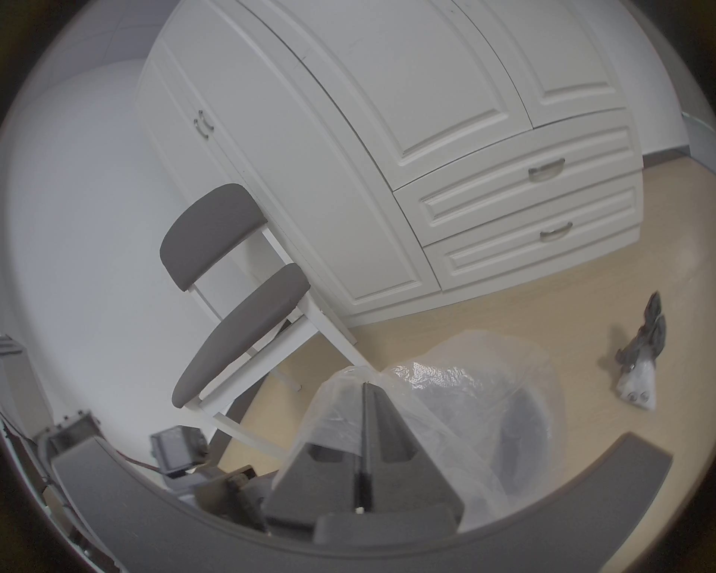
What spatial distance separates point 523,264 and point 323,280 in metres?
0.703

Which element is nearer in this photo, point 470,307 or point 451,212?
point 451,212

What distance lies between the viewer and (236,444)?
0.662 metres

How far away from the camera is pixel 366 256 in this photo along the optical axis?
0.638 m

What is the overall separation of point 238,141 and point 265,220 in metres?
0.291

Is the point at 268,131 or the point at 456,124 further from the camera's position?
the point at 268,131

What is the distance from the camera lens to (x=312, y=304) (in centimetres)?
32.8

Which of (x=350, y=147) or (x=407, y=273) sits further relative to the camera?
(x=407, y=273)

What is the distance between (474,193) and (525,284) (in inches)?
14.12

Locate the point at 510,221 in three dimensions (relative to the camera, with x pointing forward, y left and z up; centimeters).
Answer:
(42.5, -41.2, 17.9)

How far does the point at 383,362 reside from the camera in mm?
648

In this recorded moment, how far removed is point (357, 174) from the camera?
476 mm

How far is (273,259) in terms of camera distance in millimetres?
767

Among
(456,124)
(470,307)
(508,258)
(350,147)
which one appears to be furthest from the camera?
(470,307)

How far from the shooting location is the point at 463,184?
0.412m

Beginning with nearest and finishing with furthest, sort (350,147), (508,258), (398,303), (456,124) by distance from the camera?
(456,124), (350,147), (508,258), (398,303)

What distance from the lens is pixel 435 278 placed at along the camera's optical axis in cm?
61.5

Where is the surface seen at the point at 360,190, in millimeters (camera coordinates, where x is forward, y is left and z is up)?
(504, -6, 268)

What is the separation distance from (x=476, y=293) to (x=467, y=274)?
0.315ft

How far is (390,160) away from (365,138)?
83 mm

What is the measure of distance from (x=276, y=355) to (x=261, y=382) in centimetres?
88.0

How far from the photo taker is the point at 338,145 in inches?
17.21

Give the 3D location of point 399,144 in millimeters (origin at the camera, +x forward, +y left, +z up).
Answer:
(402, -101, 346)
